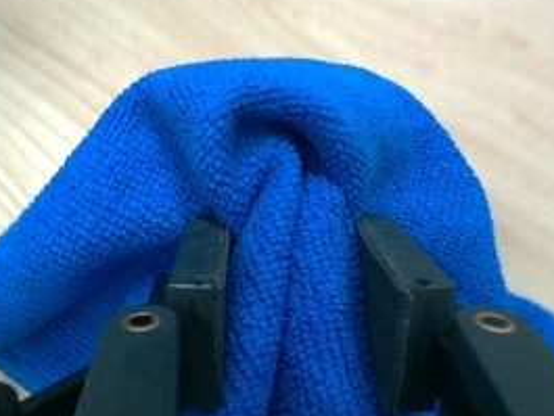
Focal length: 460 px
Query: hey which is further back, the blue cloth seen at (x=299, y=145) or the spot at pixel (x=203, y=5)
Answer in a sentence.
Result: The farther one is the spot at pixel (x=203, y=5).
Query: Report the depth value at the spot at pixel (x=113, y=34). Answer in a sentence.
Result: It's about 227 mm away.
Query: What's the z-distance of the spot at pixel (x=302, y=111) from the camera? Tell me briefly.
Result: 97 mm from the camera.
